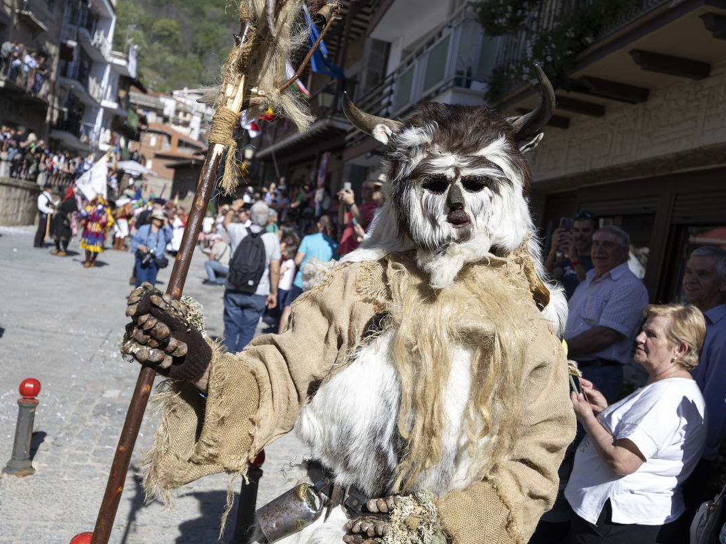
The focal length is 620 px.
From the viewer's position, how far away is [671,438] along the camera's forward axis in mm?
2718

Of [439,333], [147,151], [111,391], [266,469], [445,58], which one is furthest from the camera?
[147,151]

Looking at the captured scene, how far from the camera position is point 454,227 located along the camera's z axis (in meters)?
1.81

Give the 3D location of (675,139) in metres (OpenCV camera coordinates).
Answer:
(3.05, -1.29, 5.99)

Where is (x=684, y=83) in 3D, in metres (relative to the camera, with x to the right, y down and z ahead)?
(3.15, -1.84, 6.01)

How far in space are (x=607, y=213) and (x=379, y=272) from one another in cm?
636

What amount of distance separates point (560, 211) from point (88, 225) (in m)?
10.2

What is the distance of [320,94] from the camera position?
58.8ft

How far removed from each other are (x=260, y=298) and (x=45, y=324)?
3207 millimetres

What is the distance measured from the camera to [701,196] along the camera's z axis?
19.3 feet

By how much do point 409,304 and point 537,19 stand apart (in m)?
7.39

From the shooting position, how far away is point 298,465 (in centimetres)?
214

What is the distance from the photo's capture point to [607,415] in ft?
9.60

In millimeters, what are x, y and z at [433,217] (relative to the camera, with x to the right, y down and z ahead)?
(211, -161, 1834)

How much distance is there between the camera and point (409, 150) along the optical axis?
77.2 inches

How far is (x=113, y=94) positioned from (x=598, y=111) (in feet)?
147

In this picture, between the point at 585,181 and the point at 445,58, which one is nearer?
the point at 585,181

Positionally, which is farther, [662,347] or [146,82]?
[146,82]

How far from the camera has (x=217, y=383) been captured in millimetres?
1722

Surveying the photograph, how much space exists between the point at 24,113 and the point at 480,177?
31.8 metres

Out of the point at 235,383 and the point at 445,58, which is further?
the point at 445,58

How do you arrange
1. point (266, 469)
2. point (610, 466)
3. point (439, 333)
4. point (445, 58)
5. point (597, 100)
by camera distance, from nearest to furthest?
point (439, 333) < point (610, 466) < point (266, 469) < point (597, 100) < point (445, 58)

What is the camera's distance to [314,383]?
196 centimetres
